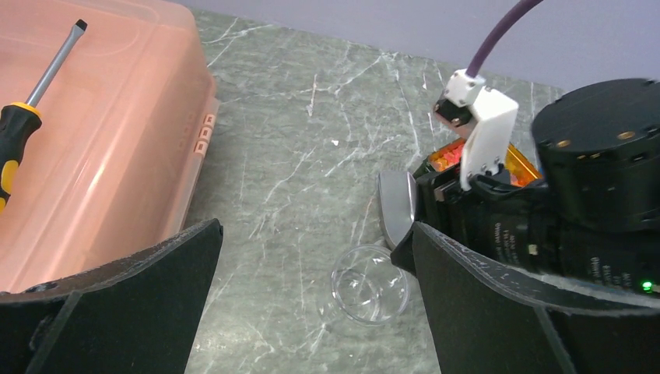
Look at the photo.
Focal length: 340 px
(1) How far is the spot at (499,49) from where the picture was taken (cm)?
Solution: 70.2 centimeters
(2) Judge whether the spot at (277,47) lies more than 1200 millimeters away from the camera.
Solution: no
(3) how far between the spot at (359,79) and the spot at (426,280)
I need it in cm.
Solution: 57.1 centimeters
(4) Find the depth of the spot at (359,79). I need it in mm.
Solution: 643 millimeters
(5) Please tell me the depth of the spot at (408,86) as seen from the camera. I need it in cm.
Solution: 66.2 centimeters
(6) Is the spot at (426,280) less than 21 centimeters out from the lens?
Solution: yes
